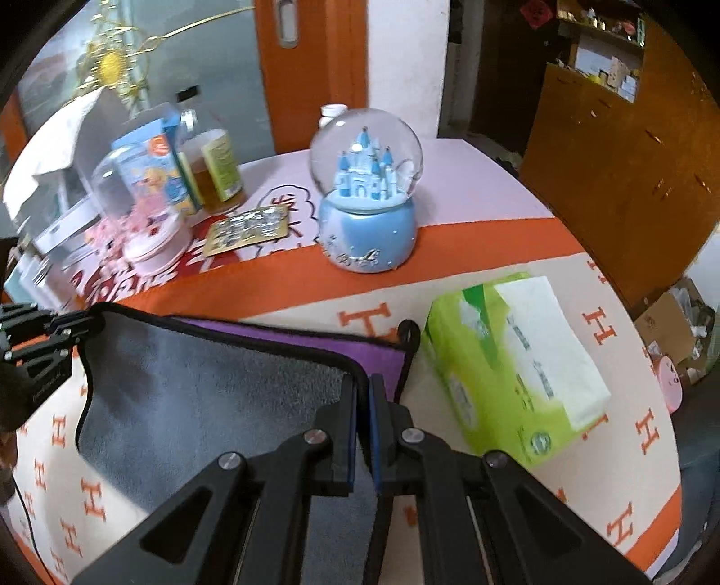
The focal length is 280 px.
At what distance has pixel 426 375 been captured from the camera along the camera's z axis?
21.9 centimetres

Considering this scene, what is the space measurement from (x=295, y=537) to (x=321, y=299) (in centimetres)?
23.1

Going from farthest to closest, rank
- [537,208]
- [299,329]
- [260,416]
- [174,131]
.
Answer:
[537,208] → [174,131] → [299,329] → [260,416]

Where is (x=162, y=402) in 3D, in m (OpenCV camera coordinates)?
(-0.134, 0.063, 0.143)

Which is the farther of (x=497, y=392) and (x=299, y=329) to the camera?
(x=299, y=329)

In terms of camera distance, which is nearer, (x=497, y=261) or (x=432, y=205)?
(x=497, y=261)

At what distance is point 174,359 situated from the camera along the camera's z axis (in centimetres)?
15.2

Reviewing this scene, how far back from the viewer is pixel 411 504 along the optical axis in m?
0.162

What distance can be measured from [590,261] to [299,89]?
22.58 inches

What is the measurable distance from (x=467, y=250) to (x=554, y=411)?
21.2 centimetres

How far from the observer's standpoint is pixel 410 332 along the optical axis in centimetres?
23.7

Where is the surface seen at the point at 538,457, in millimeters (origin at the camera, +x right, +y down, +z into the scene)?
(108, 91, 124)

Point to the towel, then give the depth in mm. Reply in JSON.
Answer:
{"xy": [216, 396], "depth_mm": 145}

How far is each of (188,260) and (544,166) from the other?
206.1 cm

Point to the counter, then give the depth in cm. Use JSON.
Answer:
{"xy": [518, 243], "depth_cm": 30.8}

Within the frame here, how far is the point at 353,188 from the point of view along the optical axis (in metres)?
0.226

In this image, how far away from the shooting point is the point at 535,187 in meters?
1.558

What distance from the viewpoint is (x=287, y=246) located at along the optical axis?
0.311 m

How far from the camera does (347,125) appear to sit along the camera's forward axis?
0.198m
